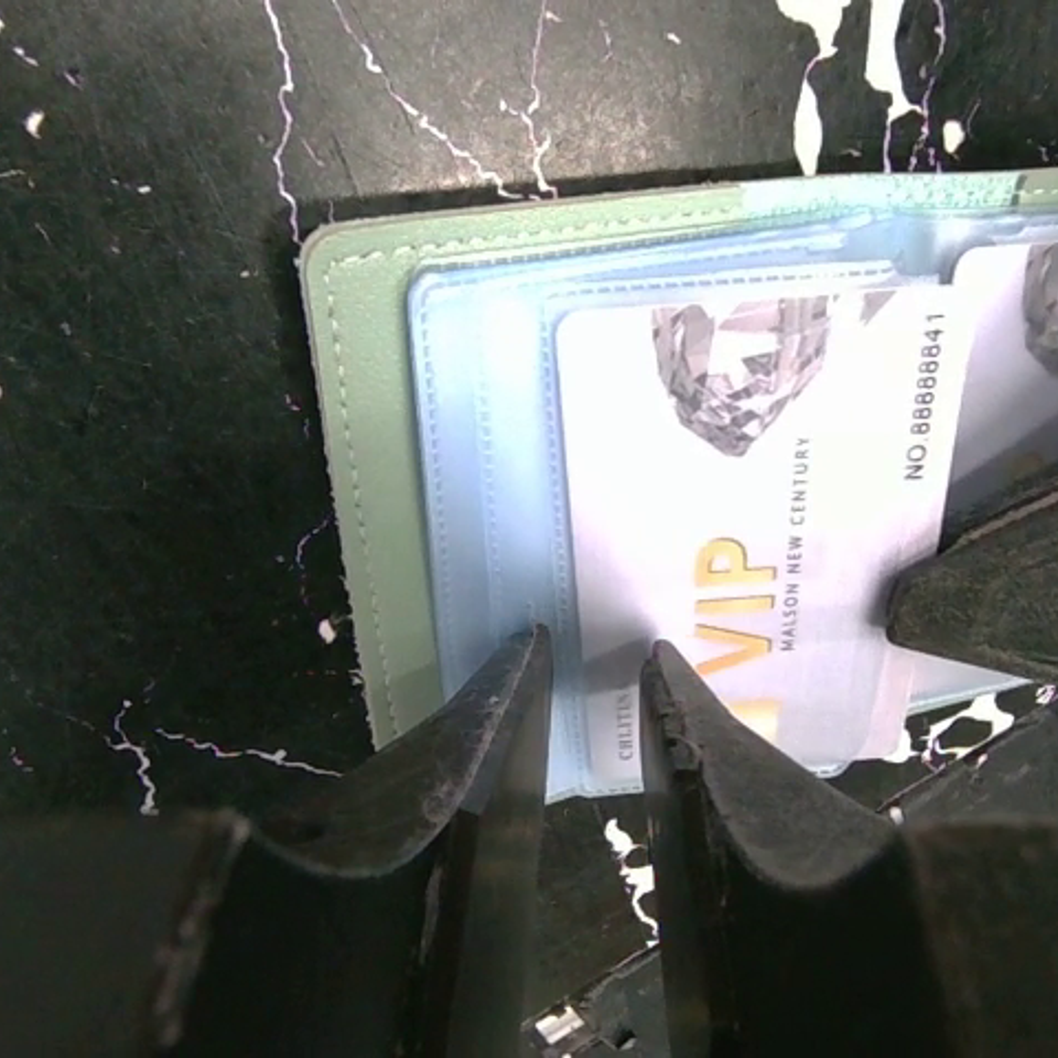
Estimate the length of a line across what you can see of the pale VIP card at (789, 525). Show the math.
True span ≈ 5.8 cm
Edge pixels: (573, 540), (942, 516)
Apparent span = sqrt((942 - 573)^2 + (540 - 516)^2) = 370 px
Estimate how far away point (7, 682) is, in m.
0.12
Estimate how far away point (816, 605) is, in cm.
15.4
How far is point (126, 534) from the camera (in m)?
0.12
